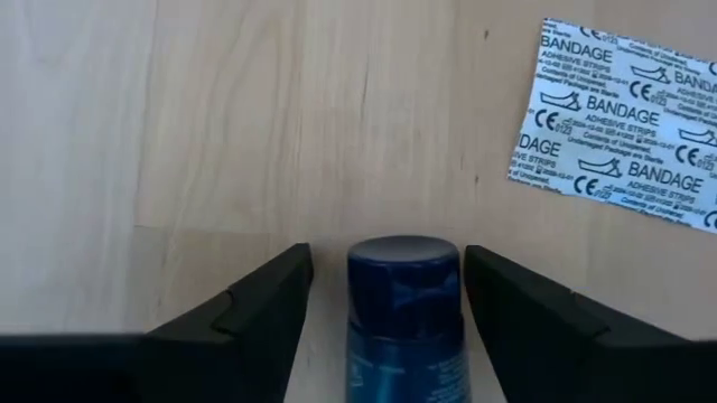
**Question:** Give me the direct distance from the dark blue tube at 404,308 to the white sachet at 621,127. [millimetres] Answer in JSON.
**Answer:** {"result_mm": 91}

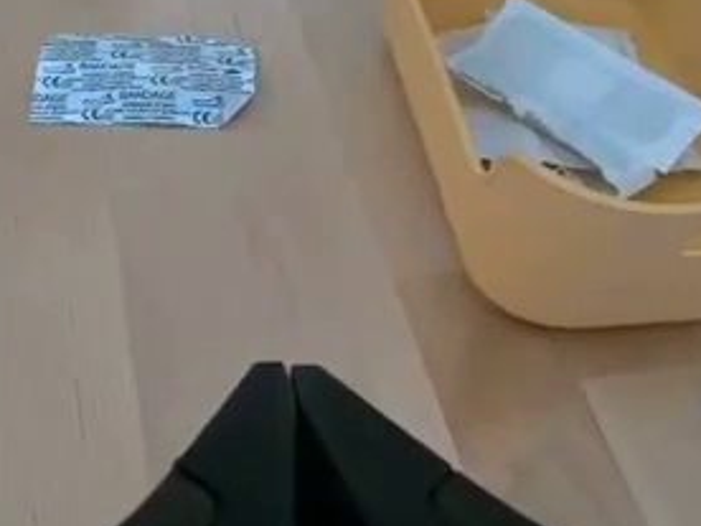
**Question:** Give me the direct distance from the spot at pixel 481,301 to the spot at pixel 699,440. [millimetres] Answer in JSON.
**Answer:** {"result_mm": 78}

